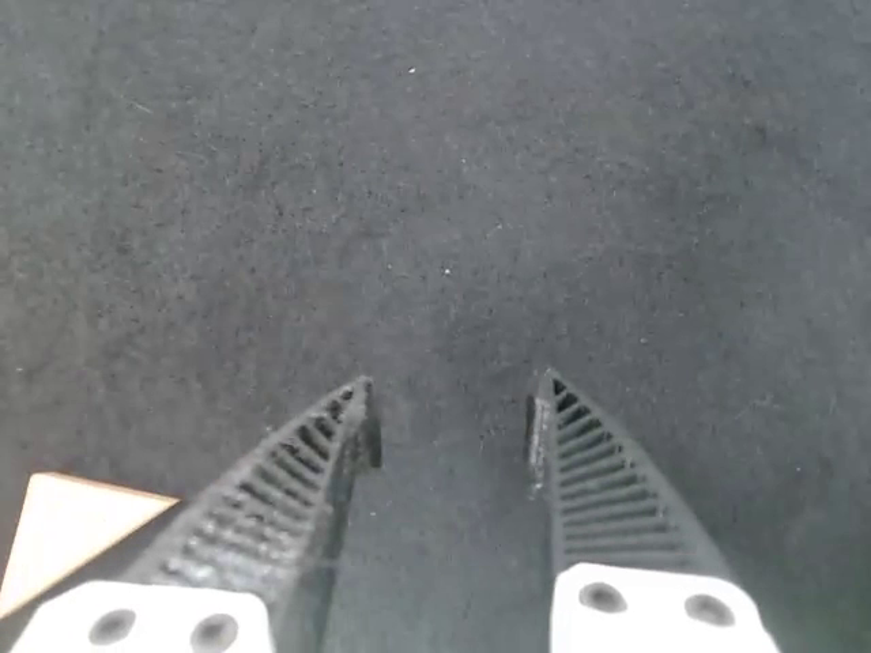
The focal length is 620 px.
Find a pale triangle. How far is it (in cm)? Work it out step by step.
Pixel: (68, 532)
Edge pixels: (32, 475), (89, 559)
Apparent size = √((89 − 32)² + (559 − 475)²) = 102 px
Actual size ≈ 2.6 cm
Distance = focal length × actual size / apparent size = 620 × 2.6 / 102 = 15.8 cm
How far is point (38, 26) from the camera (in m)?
0.19
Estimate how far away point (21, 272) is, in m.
0.18
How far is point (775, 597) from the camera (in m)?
0.15
